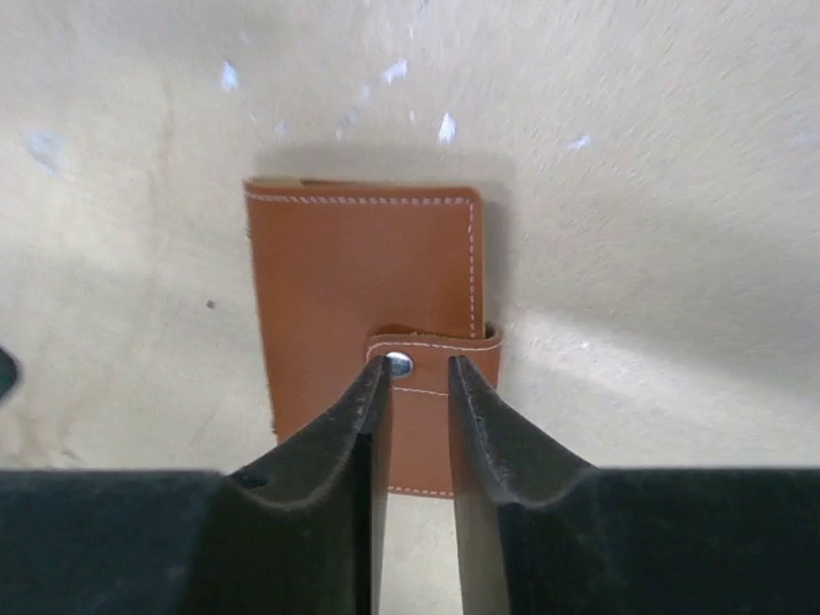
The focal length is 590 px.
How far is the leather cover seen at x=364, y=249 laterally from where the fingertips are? Left 1.6 cm.
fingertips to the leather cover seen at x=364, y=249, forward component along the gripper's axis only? Approximately 3.7 cm.
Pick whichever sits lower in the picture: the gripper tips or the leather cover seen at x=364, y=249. The gripper tips.
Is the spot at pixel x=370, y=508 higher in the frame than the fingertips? No.
